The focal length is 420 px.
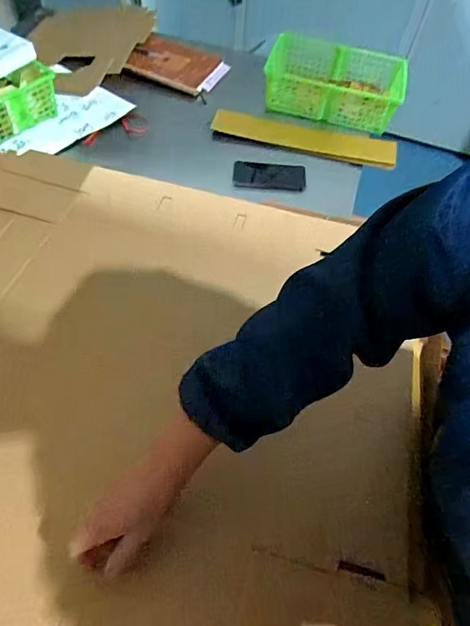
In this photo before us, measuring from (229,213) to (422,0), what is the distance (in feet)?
5.561

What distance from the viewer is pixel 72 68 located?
3.481 feet

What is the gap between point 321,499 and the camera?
1.621ft

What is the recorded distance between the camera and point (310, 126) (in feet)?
3.400

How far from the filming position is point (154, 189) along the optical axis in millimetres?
786

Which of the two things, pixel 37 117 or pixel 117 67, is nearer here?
pixel 37 117

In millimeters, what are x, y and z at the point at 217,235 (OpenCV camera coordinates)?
(-32, -140, 760)

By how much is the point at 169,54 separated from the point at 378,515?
1.168m

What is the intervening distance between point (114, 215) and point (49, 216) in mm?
113

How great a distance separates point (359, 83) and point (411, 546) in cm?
109.9

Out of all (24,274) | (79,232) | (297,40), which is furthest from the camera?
(297,40)

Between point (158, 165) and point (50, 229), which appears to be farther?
point (158, 165)

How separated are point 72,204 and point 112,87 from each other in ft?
1.564

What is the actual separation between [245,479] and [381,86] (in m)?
1.102

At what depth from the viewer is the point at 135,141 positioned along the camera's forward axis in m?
1.004

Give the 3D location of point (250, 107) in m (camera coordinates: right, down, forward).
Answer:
(0.045, -0.597, 1.227)

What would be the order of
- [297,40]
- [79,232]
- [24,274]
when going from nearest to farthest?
[24,274]
[79,232]
[297,40]

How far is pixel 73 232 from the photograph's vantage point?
0.718 metres

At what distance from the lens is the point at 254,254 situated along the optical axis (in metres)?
0.743

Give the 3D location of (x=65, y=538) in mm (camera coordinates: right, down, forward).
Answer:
(-180, 239, 449)

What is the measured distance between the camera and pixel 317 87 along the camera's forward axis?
1019 millimetres

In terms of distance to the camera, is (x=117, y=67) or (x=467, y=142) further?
(x=467, y=142)

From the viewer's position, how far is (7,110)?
0.885 meters
